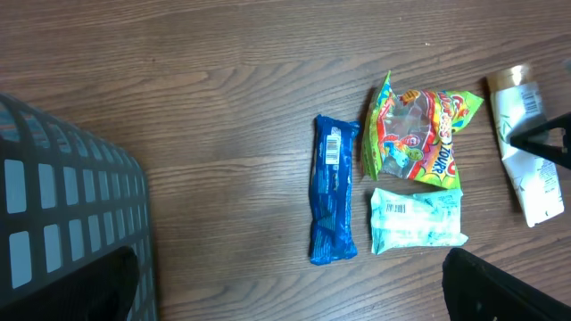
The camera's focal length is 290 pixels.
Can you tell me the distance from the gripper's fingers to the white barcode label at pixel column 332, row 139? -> Around 28.1cm, I'd say.
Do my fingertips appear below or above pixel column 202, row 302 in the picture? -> The fingertips appear above pixel column 202, row 302 in the picture.
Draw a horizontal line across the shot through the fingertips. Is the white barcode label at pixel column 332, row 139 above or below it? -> The white barcode label at pixel column 332, row 139 appears above the fingertips in the shot.
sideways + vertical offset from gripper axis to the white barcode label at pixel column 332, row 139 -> Go 5.7cm right and 6.3cm down.
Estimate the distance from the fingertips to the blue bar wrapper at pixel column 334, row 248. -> Distance is 27.6cm.
